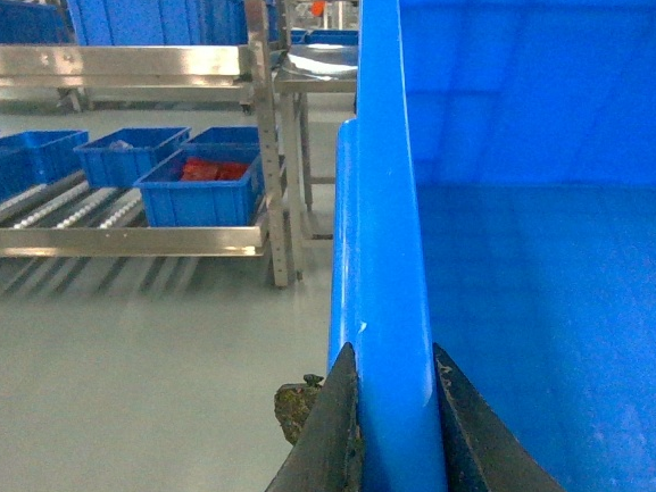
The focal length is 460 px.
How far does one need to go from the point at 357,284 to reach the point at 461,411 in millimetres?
39

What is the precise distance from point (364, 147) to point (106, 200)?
1.935 meters

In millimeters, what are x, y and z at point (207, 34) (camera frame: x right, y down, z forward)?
(-305, -540, 1201)

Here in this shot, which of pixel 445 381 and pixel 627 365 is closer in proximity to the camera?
pixel 445 381

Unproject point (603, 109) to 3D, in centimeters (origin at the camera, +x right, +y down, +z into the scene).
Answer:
(16.0, -8.0, 26.0)

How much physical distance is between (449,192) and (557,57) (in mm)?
111

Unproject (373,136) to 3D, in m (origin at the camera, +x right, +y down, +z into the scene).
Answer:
(0.013, -0.031, 0.131)

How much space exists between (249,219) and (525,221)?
1.255 meters

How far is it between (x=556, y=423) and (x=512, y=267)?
0.318 ft

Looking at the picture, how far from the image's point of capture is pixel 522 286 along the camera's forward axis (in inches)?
10.97

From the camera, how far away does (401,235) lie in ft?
0.353

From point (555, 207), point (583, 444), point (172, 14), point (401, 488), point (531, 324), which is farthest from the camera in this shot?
point (172, 14)

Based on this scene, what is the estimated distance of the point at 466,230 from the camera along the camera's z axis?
304mm

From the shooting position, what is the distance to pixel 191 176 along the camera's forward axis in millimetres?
1737

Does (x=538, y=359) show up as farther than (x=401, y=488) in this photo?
Yes

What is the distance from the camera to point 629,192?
31.7 cm

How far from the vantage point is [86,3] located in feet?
3.717

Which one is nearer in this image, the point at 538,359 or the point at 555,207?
the point at 538,359

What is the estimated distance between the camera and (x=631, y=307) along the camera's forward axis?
26.8 centimetres

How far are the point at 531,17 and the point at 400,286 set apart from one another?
187mm

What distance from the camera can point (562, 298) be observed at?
0.897 ft

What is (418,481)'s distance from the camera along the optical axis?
0.244 feet

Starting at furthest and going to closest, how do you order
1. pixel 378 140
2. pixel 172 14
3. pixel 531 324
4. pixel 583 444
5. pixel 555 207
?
pixel 172 14
pixel 555 207
pixel 531 324
pixel 583 444
pixel 378 140
